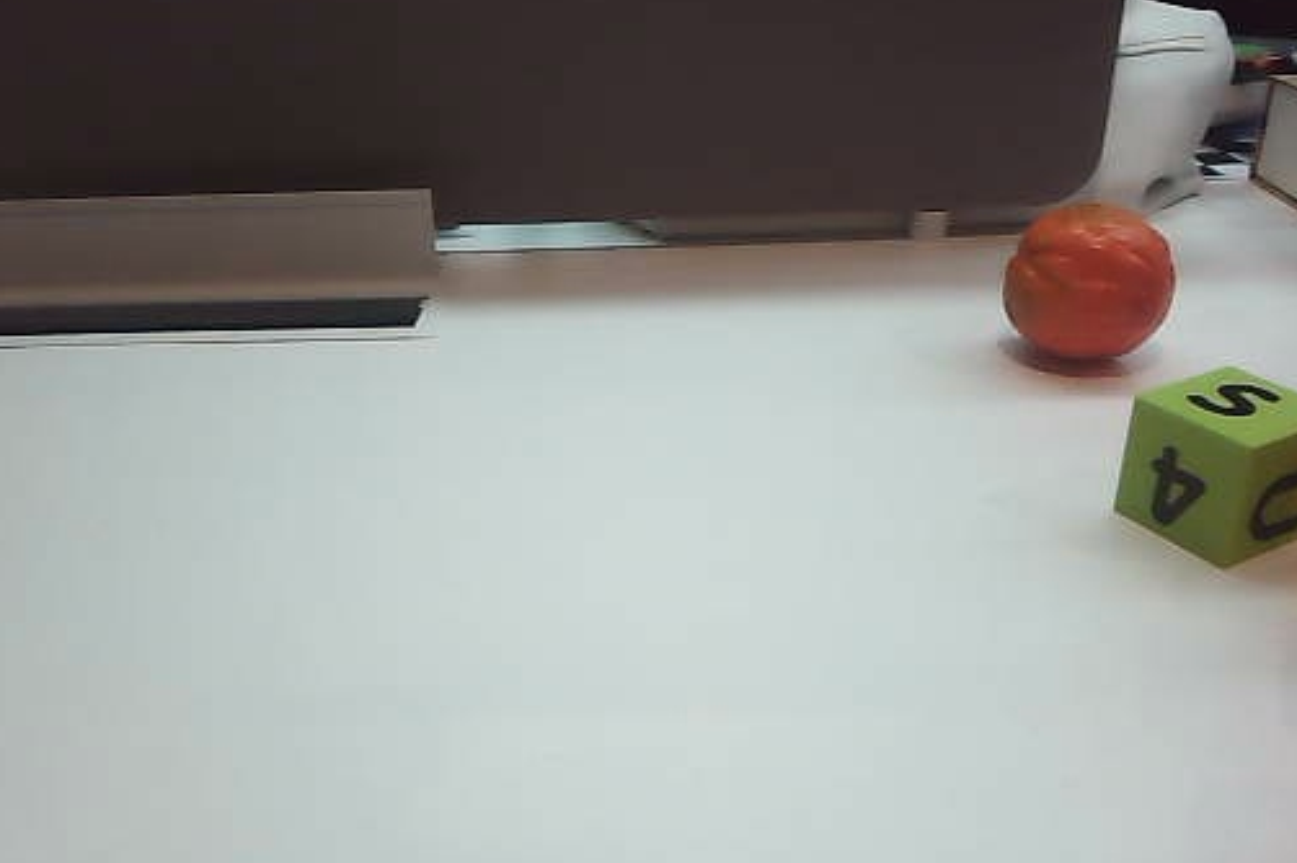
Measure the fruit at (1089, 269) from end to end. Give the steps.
Real size ~ 7.2 cm
Edge pixels: (1089, 205), (1089, 357)
Size in pixels = 357 - 205 = 152 px
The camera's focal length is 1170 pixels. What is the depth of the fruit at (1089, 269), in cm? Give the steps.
Distance = focal length * real size / size in pixels = 1170 * 7.2 / 152 = 55.4 cm
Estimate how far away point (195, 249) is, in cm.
74.0
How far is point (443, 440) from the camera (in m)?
0.540
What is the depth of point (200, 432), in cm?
55.5
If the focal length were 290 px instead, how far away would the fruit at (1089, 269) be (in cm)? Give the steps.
Distance = focal length * real size / size in pixels = 290 * 7.2 / 152 = 13.7 cm
